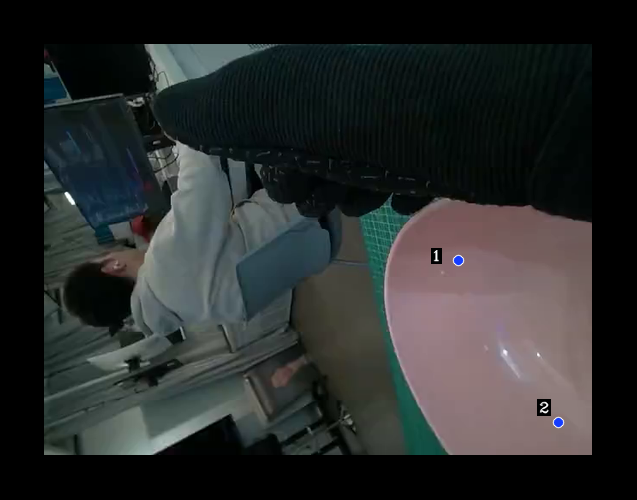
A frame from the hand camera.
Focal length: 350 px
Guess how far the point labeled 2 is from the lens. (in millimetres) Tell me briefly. It's roughly 194 mm from the lens.
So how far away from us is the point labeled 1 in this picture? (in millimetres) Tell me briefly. It's roughly 201 mm from the lens.
